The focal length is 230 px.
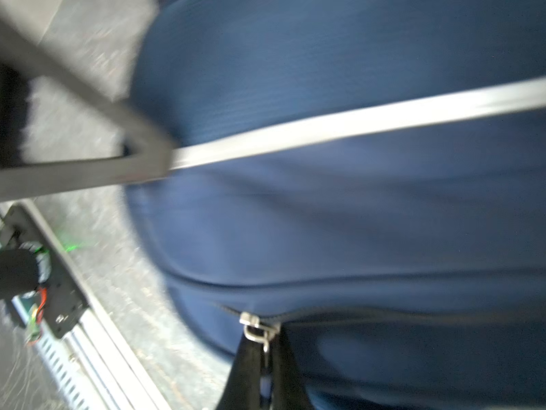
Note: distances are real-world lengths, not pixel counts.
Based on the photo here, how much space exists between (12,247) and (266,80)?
458 millimetres

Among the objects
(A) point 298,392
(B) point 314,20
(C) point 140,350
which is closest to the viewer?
(A) point 298,392

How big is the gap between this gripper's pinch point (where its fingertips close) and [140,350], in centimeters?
27.9

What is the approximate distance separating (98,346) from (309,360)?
34.9 centimetres

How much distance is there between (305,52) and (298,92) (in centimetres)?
1.5

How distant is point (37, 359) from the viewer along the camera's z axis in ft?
1.076

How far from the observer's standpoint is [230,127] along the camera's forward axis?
0.288 feet

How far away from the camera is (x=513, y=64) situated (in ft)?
0.221

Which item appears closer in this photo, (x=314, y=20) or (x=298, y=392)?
(x=298, y=392)

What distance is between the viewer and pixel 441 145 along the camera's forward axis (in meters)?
0.071

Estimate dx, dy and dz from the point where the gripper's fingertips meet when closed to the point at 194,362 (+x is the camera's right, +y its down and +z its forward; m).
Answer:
(-0.091, 0.120, 0.170)

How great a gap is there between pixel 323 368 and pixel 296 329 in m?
0.016

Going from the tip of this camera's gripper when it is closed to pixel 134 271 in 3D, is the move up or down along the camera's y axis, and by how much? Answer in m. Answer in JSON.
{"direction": "down", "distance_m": 0.029}

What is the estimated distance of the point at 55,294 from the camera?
31.2cm

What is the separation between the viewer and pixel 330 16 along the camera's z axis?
8.4 cm

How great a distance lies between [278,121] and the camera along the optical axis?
83 mm

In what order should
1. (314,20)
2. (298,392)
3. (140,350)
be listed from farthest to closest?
(140,350) → (314,20) → (298,392)

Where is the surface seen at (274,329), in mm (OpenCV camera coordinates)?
(0, 44, 87)

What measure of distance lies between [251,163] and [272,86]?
0.028 meters

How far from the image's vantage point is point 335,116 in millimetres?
78

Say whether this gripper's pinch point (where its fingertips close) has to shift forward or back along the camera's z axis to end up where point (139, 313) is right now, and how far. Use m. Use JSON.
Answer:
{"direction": "forward", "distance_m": 0.192}

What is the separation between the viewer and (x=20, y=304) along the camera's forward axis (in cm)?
32.3

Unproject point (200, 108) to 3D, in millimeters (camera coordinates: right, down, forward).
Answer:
(-29, -36, 92)

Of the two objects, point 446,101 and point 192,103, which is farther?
point 192,103

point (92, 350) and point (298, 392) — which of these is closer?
point (298, 392)

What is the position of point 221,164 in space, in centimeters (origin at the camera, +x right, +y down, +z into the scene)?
(-2.0, -1.4, 8.8)

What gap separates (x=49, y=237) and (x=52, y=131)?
0.149m
